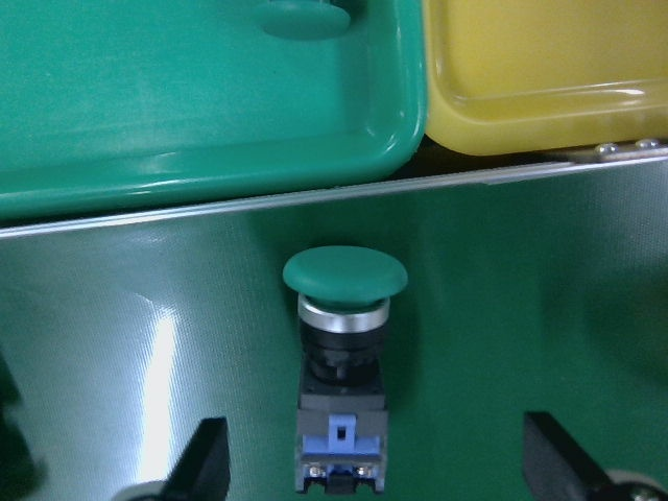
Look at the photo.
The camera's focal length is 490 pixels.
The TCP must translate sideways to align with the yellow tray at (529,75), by 3 in right.
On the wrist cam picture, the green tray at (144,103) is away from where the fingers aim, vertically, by 5 in up.
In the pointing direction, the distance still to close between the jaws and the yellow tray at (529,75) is 3 in.
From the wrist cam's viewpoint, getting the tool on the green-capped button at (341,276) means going up.
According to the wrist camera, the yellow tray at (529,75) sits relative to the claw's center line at 5 in up.
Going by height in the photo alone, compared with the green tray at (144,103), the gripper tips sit lower.
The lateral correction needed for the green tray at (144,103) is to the left.
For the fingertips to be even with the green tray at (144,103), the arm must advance 3 in.
